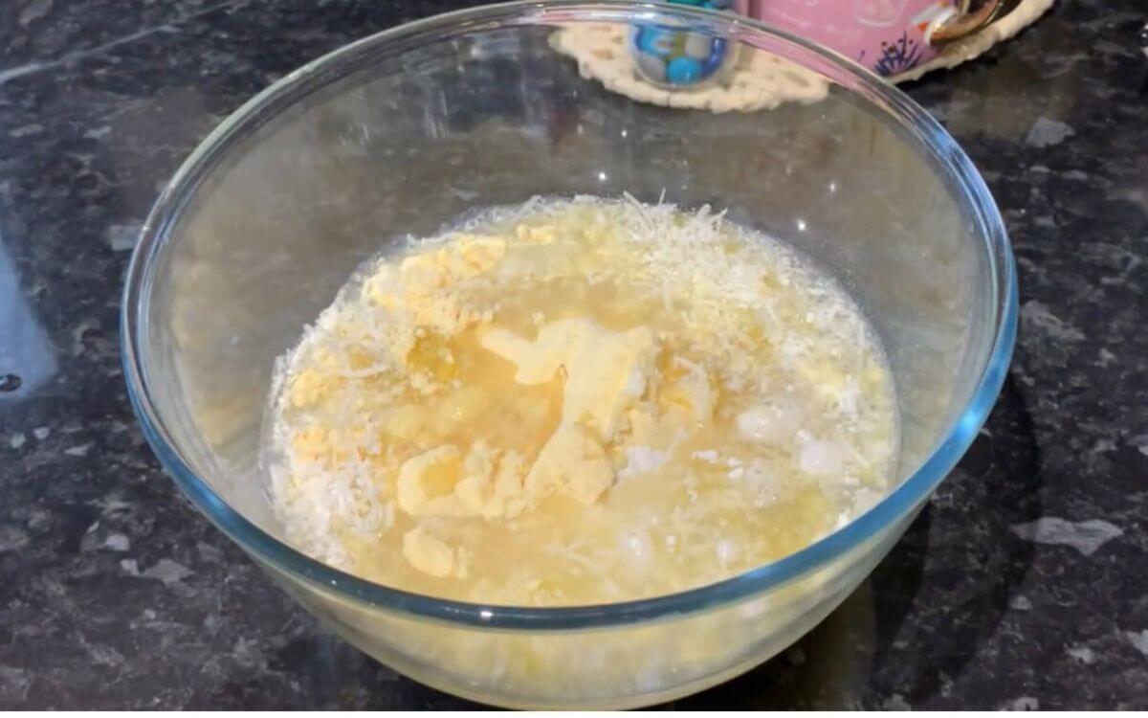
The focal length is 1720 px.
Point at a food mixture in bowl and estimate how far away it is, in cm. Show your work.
Position in the image: (578, 409)
Edges: (270, 437), (890, 381)
Size in pixels = sqrt((890 - 270)^2 + (437 - 381)^2) = 623 px
True size: about 17.0 cm
Distance = focal length * true size / size in pixels = 1720 * 17.0 / 623 = 46.9 cm
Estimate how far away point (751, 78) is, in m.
0.52
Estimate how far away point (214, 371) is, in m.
0.48
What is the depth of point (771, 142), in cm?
53.4
